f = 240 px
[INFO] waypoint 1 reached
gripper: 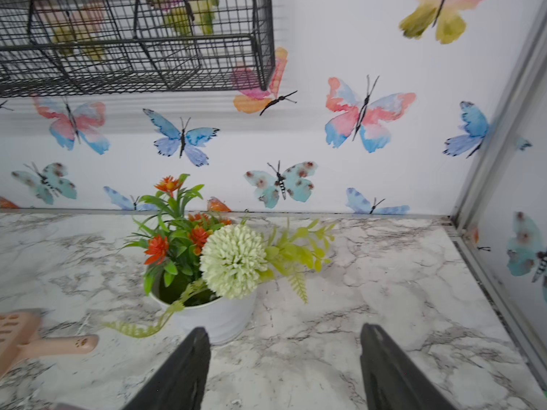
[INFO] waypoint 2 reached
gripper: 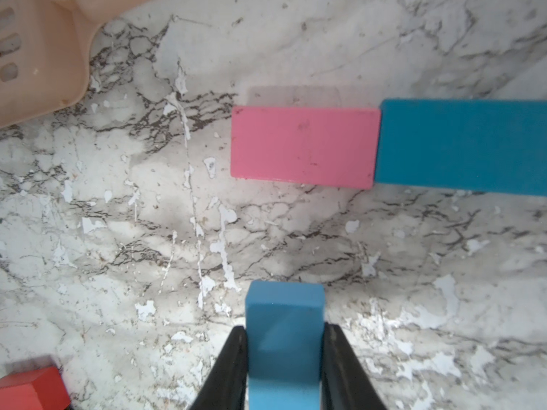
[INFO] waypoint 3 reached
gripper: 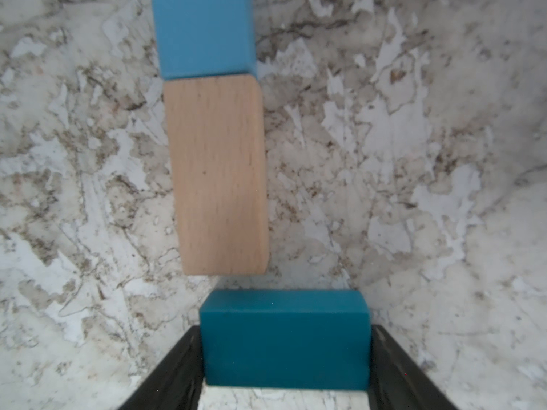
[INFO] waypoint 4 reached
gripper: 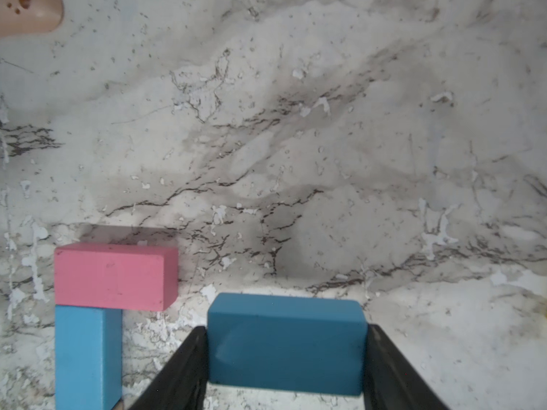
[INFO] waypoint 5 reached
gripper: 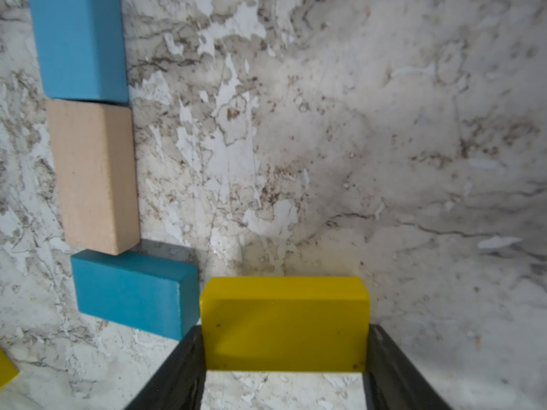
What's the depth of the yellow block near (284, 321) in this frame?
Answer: around 8.5 cm
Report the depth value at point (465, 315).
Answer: around 9.0 cm
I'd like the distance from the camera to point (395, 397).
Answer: around 7.1 cm
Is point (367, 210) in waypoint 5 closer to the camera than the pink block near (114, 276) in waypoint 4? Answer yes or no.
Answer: yes
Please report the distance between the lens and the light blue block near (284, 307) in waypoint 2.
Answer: around 8.8 cm
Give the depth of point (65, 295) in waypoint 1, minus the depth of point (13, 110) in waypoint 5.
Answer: 27.8 cm
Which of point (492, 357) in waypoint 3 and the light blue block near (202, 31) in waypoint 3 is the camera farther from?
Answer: point (492, 357) in waypoint 3
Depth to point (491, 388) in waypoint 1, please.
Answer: around 27.3 cm
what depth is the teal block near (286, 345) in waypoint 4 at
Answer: around 8.7 cm
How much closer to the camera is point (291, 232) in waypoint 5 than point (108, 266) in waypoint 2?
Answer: 5.5 cm
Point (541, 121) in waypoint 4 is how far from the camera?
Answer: around 12.0 cm
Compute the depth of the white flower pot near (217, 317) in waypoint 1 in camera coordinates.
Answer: around 26.5 cm
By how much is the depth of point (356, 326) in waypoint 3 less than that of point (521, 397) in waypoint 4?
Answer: 4.9 cm
